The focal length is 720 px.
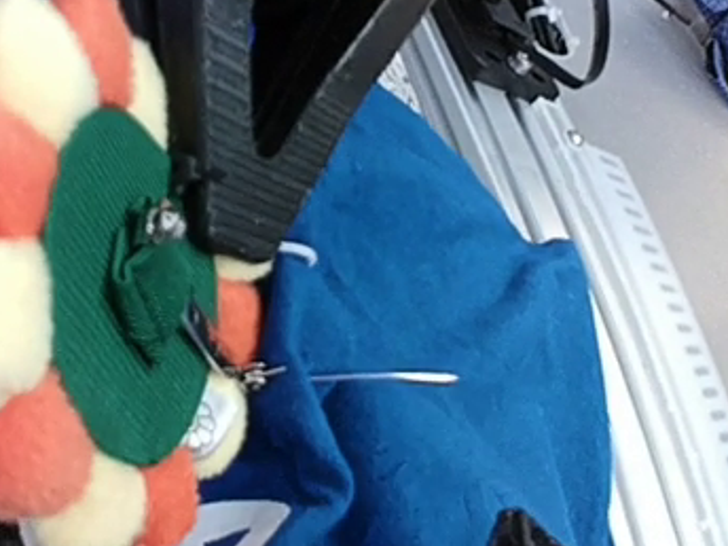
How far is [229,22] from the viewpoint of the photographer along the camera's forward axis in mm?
93

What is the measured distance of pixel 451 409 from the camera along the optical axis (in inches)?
6.71

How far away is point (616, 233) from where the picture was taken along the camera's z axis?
1.077ft

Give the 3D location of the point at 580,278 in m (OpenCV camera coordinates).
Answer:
(0.076, 0.003, 0.246)

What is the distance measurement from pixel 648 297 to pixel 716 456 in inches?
3.08

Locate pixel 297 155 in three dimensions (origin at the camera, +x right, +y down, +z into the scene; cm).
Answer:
(-1.0, -1.7, 10.6)

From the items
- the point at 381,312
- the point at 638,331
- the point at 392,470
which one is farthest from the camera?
the point at 638,331

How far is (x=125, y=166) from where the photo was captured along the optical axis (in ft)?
0.257

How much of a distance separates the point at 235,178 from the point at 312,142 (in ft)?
0.057

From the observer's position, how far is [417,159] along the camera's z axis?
0.214 metres

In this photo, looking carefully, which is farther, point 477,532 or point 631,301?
point 631,301

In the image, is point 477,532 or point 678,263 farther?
point 678,263

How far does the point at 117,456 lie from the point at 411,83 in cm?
23.6

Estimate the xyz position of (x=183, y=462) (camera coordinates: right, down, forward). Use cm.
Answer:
(-2.1, 2.3, 8.3)

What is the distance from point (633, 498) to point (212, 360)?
0.194 m

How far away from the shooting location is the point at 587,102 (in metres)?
0.397

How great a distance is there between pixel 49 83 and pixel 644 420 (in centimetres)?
25.4

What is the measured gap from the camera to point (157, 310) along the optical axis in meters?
0.076

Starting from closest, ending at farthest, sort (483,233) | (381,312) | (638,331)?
1. (381,312)
2. (483,233)
3. (638,331)

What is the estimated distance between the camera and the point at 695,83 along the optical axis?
0.615 meters

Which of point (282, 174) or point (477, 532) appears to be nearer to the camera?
point (282, 174)

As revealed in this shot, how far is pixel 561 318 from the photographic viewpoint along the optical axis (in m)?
0.231

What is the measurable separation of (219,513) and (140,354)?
0.173 ft
